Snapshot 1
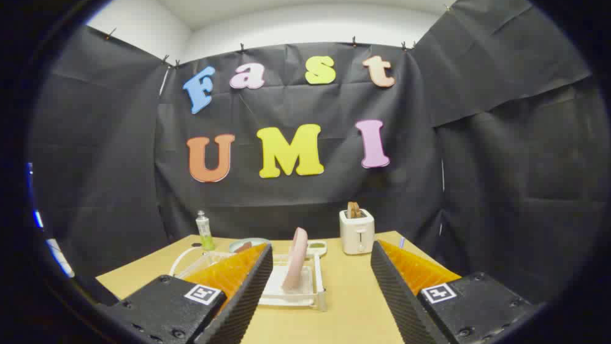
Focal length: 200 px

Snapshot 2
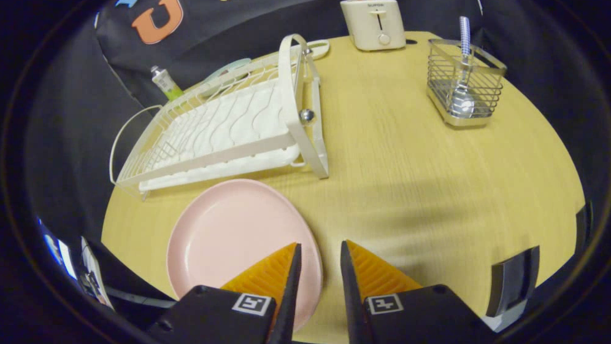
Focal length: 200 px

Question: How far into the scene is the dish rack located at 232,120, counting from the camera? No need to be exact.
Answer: It's roughly 0.34 m from the lens.

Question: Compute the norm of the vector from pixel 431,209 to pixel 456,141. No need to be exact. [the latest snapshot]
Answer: It's about 0.11 m.

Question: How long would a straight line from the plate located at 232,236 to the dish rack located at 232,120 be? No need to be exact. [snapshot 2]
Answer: Roughly 0.24 m in a straight line.

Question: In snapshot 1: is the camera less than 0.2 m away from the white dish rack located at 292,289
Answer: No.

